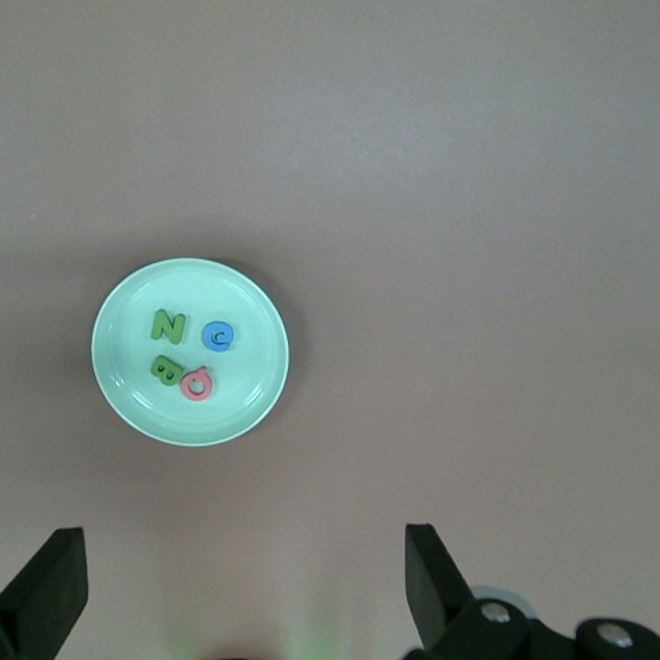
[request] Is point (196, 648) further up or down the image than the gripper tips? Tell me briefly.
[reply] In the image, point (196, 648) appears further down.
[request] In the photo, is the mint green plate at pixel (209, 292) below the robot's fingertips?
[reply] No.
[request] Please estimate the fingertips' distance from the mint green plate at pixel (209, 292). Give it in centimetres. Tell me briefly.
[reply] My estimate: 40 cm.
